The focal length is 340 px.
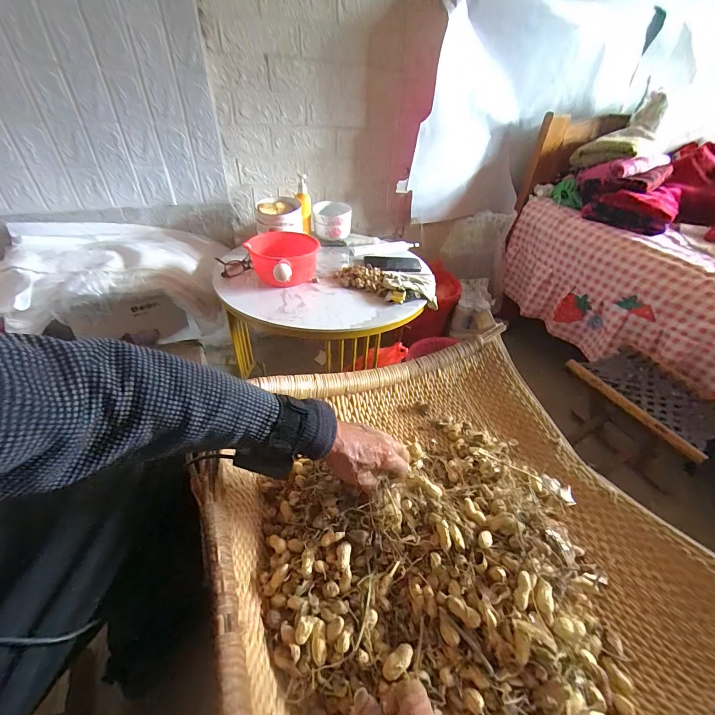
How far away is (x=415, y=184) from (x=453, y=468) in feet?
3.247

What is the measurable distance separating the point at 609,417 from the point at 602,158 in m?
0.947

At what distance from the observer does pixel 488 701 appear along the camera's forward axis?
0.354 meters

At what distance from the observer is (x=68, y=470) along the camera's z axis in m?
0.282

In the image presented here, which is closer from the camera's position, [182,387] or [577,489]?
[182,387]

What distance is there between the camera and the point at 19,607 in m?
0.341

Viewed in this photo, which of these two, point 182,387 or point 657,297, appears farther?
point 657,297

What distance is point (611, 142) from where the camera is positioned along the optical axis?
119.5 centimetres

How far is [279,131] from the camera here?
1031mm

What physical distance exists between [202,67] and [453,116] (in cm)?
74.5

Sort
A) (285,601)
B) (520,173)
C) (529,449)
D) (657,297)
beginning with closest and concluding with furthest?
(285,601) < (529,449) < (657,297) < (520,173)

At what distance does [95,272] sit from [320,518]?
2.585ft

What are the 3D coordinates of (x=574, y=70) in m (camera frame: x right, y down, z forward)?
(0.780, -1.030, 1.215)

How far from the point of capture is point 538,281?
1.325 m

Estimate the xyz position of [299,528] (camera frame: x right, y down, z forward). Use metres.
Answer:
(-0.080, 0.239, 0.473)

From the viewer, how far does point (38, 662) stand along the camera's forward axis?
0.312 meters

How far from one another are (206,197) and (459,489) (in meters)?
1.076

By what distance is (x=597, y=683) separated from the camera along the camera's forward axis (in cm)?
38.0

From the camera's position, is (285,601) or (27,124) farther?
(27,124)

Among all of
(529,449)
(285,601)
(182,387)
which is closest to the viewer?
(182,387)

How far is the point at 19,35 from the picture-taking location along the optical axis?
69.3cm

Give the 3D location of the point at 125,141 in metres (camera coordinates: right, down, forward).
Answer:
(-0.614, -0.571, 0.895)

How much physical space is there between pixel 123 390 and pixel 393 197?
1152 mm
